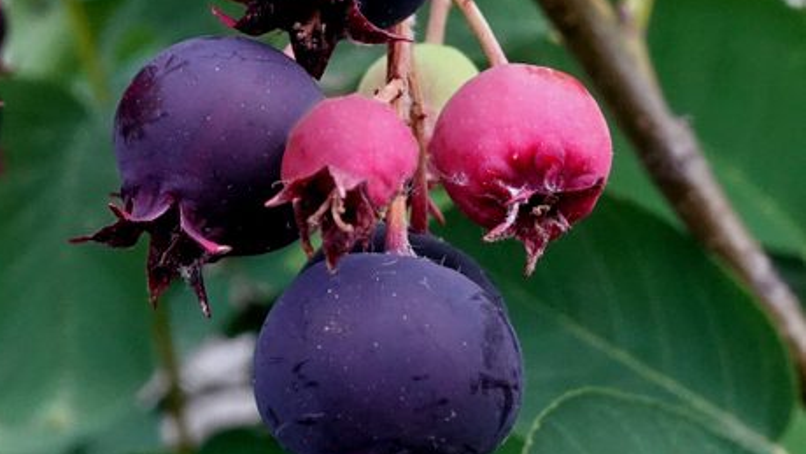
camera to the pink berry at x=523, y=153 distance pls
I need it in centimeters. Digits only. Answer: 8.8
camera to the green leaf at x=28, y=281 distance pls
I need it in centimeters. Digits only. Answer: 14.8
